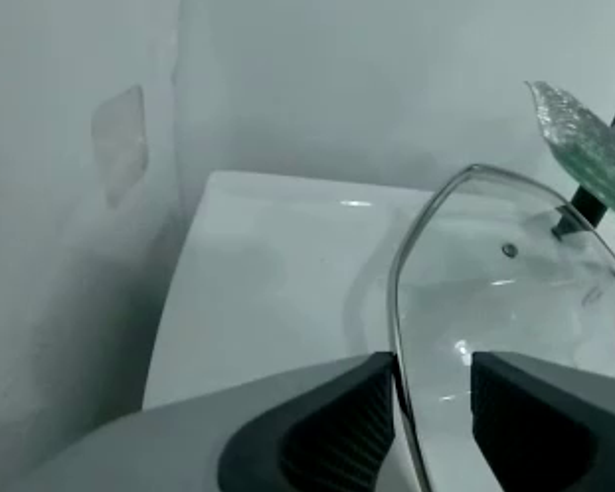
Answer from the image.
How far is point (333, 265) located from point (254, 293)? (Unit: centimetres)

~5.0 cm

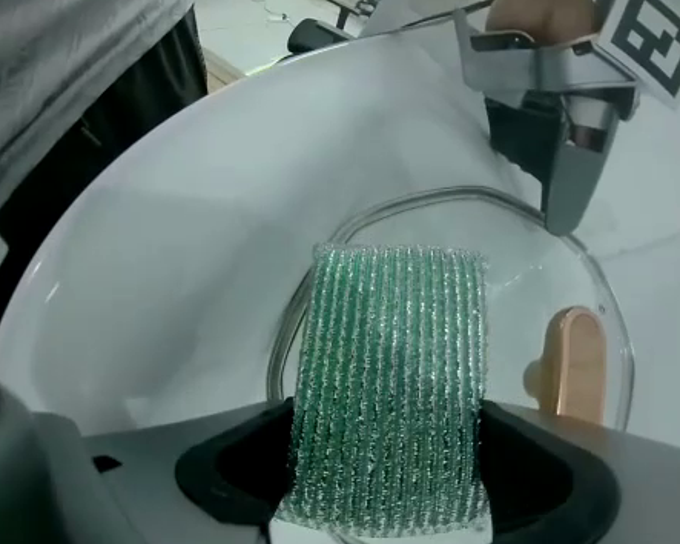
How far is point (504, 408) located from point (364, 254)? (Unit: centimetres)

~8.1 cm

